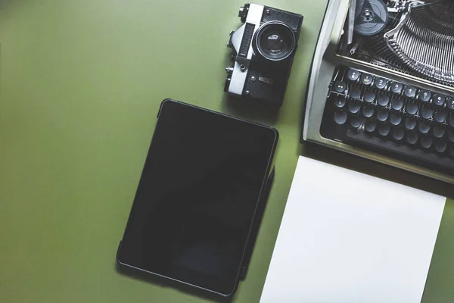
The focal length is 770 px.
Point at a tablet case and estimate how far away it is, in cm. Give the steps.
Pixel: (255, 220)
Opposite edges: (203, 108), (244, 278)
Size in the image = √((244 − 203)² + (278 − 108)²) = 175 px
Real size ≈ 25.1 cm
Depth = focal length × real size ÷ size in the image = 770 × 25.1 ÷ 175 = 110.4 cm
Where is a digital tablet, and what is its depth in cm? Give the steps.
Pixel: (198, 198)
Opposite edges: (174, 279), (221, 114)
Size in the image = √((221 − 174)² + (279 − 114)²) = 172 px
Real size ≈ 24.8 cm
Depth = focal length × real size ÷ size in the image = 770 × 24.8 ÷ 172 = 111.0 cm
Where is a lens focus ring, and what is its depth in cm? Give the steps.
Pixel: (274, 41)
Opposite edges: (253, 41), (295, 42)
Size in the image = √((295 − 253)² + (42 − 41)²) = 42 px
Real size ≈ 5.8 cm
Depth = focal length × real size ÷ size in the image = 770 × 5.8 ÷ 42 = 106.3 cm
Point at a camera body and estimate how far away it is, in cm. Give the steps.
Pixel: (262, 53)
Opposite edges: (253, 98), (272, 7)
Size in the image = √((272 − 253)² + (98 − 7)²) = 93 px
Real size ≈ 12.8 cm
Depth = focal length × real size ÷ size in the image = 770 × 12.8 ÷ 93 = 106.0 cm
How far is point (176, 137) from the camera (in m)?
1.123
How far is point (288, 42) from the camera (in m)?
1.068
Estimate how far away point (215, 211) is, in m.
1.119
